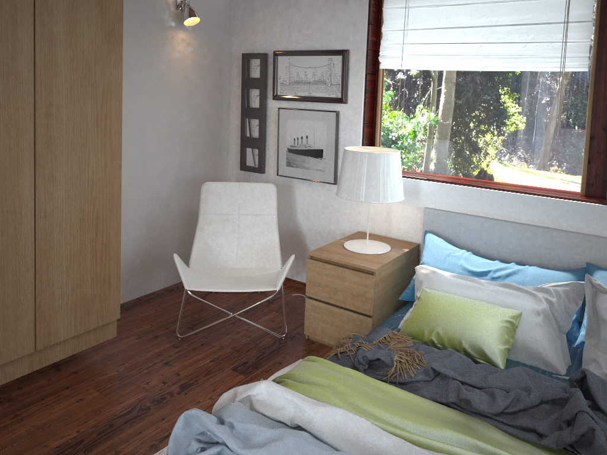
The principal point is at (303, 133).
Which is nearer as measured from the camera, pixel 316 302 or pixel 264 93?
pixel 316 302

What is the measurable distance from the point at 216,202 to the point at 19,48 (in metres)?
1.64

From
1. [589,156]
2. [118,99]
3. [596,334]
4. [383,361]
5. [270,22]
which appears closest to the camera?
[383,361]

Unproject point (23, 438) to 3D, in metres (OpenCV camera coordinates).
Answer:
(-1.12, 1.22, 2.06)

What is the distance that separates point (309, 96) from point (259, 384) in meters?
2.16

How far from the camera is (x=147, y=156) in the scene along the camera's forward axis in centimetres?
346

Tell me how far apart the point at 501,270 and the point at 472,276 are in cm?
15

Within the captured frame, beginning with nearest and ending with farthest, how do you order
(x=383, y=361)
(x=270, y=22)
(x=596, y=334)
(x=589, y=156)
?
(x=383, y=361)
(x=596, y=334)
(x=589, y=156)
(x=270, y=22)

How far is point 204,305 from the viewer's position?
11.1ft

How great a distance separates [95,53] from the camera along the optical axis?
2.43 meters

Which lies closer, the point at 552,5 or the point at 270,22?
the point at 552,5

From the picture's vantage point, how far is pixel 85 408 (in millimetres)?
2273

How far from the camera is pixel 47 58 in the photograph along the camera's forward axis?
224 cm

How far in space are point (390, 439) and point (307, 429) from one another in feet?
0.85

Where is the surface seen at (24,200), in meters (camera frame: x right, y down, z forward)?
(-1.19, 0.29, 2.21)

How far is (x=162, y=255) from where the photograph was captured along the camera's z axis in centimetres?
363

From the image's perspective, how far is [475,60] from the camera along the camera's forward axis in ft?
10.0

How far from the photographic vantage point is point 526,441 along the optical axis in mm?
1596

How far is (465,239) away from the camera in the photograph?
3022 mm

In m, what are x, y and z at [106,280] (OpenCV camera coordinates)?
(-0.98, 0.73, 2.57)

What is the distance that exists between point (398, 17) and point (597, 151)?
1412 millimetres

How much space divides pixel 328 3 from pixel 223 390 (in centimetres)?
243

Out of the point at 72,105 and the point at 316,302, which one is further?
the point at 316,302
